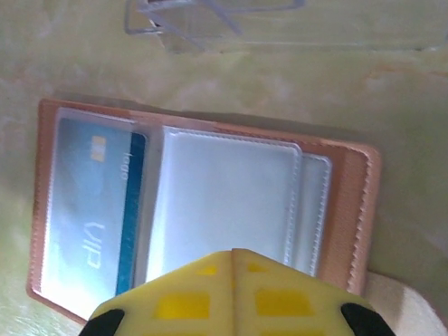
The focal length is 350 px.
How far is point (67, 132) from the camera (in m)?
0.166
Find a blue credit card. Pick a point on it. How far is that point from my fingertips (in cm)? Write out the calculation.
Where the fingertips would meet: at (231, 267), depth: about 9.3 cm
Blue credit card: at (99, 151), depth: about 15.6 cm
Ahead = object depth - fingertip depth = 15.6 - 9.3 = 6.3 cm
Right of the fingertips: about -5.8 cm
Down from the fingertips: about -2.6 cm
Straight-line distance = sqrt(ahead^2 + right^2 + down^2) = sqrt(6.3^2 + (-5.8)^2 + (-2.6)^2) = 8.9 cm
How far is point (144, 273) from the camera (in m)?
0.147
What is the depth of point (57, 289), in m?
0.172
